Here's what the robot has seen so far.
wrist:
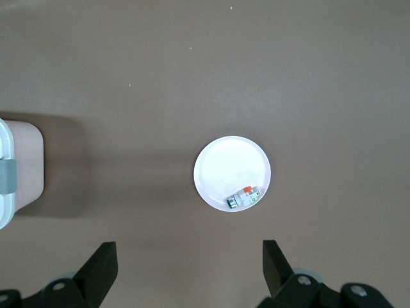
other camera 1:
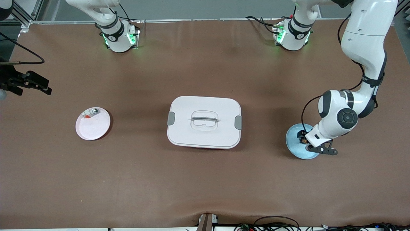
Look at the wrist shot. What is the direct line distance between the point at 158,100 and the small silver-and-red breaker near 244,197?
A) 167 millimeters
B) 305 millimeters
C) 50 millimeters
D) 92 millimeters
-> B
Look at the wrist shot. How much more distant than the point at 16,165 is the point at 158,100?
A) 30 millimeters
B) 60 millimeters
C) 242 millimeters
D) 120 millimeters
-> D
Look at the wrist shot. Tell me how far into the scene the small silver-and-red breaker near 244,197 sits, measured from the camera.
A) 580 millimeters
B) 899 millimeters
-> A
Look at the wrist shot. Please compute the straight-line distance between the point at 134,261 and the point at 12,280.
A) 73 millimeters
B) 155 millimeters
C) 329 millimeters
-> C
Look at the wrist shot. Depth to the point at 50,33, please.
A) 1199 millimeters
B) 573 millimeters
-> B
